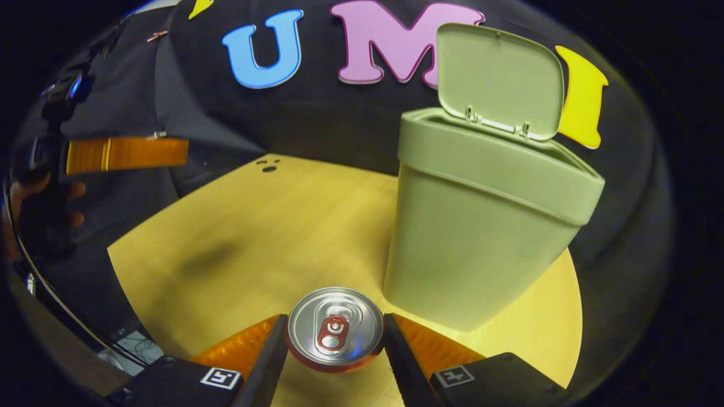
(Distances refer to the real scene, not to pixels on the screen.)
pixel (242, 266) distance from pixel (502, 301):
16.9 in
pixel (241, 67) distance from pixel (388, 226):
26.9 in
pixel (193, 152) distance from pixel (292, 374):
37.4 in
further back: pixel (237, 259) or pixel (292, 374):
pixel (237, 259)
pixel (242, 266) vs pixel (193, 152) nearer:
pixel (242, 266)
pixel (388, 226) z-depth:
19.5 in
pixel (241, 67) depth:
19.8 in
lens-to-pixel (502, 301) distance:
8.1 in
